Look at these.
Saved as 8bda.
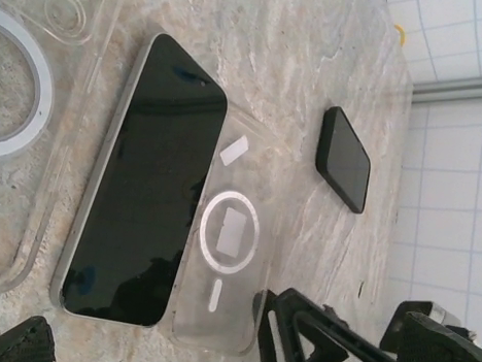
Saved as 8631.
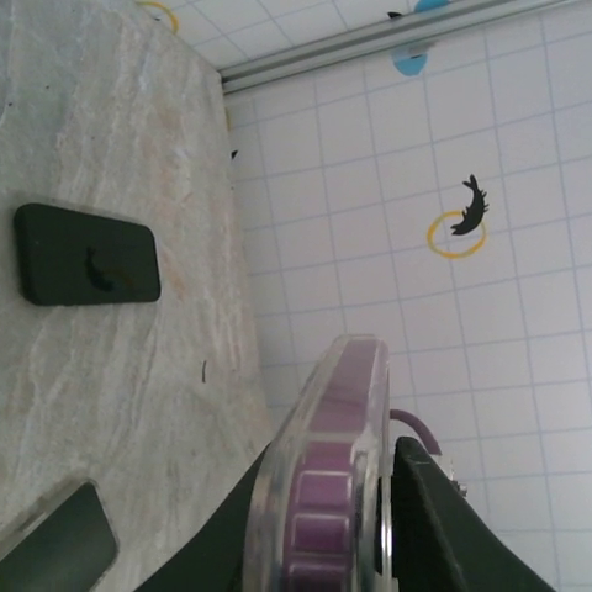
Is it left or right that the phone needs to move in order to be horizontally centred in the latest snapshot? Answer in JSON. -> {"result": "right"}
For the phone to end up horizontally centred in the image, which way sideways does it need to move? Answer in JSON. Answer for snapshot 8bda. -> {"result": "right"}
